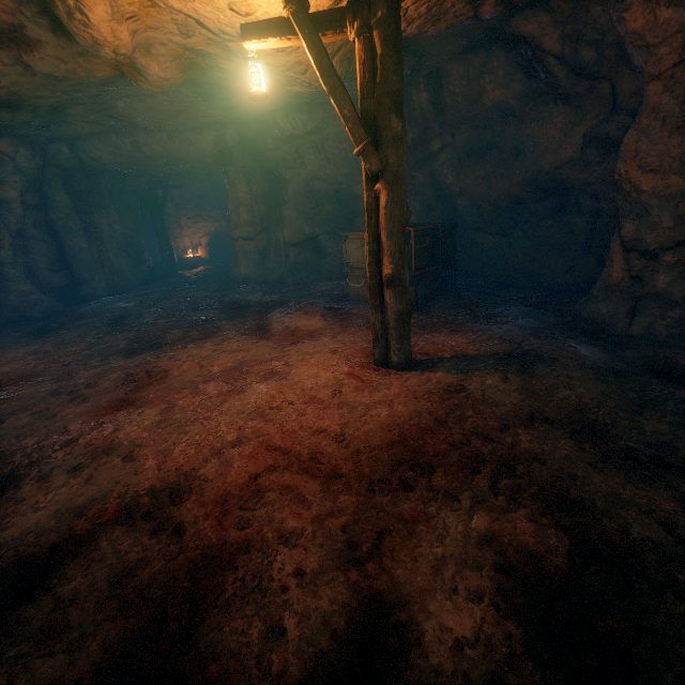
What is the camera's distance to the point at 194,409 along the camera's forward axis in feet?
14.1

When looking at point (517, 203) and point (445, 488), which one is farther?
point (517, 203)

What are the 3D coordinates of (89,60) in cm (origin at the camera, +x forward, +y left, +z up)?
(546, 403, 449)

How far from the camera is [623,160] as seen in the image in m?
5.13

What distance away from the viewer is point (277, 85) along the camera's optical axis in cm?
666

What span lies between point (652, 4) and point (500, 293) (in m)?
5.12

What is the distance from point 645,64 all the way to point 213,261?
21274mm

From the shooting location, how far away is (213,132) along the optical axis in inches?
438

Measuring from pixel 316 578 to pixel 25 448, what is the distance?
146 inches

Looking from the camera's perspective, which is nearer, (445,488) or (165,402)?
(445,488)

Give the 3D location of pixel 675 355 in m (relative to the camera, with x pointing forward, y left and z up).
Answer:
(4.45, -4.33, -0.17)

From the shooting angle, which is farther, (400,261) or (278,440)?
(400,261)

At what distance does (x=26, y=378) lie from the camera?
19.0 ft

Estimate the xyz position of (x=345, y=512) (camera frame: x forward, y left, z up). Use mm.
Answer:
(2674, -21, -1324)

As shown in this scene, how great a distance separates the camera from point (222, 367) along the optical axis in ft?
17.9

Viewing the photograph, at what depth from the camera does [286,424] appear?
383 cm

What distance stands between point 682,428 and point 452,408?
6.80 ft

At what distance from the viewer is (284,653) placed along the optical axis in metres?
1.85

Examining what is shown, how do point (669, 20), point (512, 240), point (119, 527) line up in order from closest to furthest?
point (119, 527) < point (669, 20) < point (512, 240)

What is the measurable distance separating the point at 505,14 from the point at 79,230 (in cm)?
1385

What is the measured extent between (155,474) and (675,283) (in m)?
6.92

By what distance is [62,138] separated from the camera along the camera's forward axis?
35.8 ft

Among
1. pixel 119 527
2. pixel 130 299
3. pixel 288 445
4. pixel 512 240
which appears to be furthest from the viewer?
pixel 130 299
